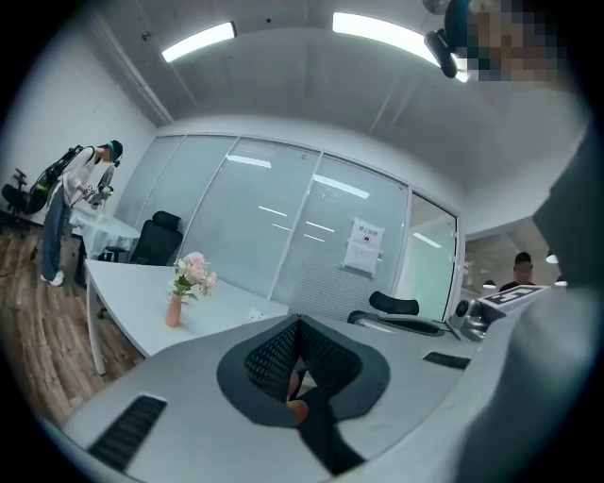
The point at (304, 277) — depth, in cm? 124.5 cm
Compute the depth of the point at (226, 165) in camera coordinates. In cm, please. 146.3 cm
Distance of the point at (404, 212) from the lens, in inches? 53.5 in
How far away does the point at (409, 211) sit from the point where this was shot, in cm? 134.6 cm
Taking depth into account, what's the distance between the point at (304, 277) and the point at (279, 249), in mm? 339 mm
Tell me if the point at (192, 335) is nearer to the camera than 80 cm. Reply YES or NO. YES
